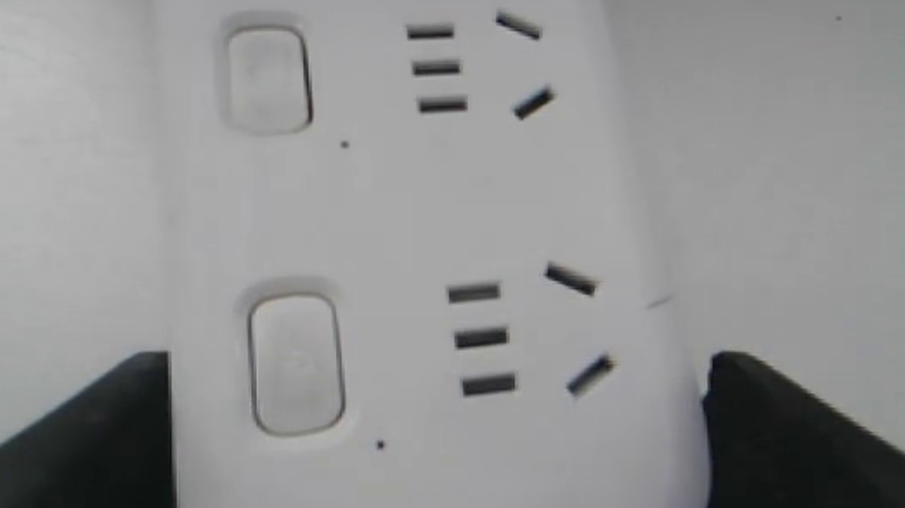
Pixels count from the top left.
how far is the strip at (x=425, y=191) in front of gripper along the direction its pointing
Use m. roughly 0.012m
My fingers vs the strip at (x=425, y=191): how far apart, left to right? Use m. 0.003m to the left
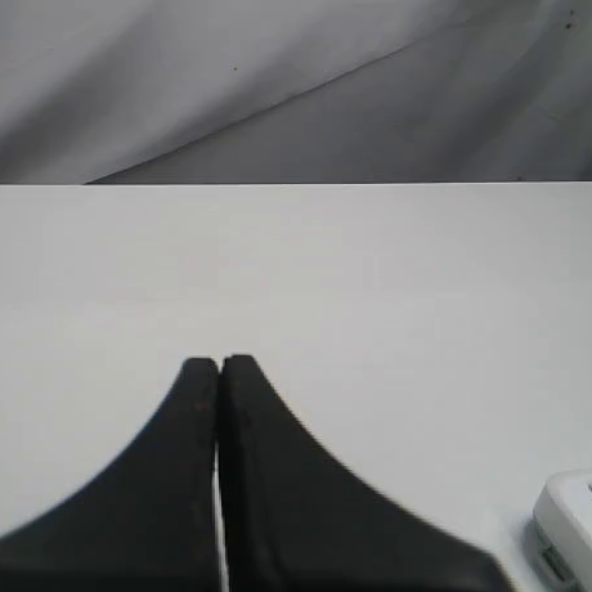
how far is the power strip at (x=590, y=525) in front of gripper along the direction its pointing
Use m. roughly 0.125m
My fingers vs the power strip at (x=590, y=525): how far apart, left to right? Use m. 0.165m to the right
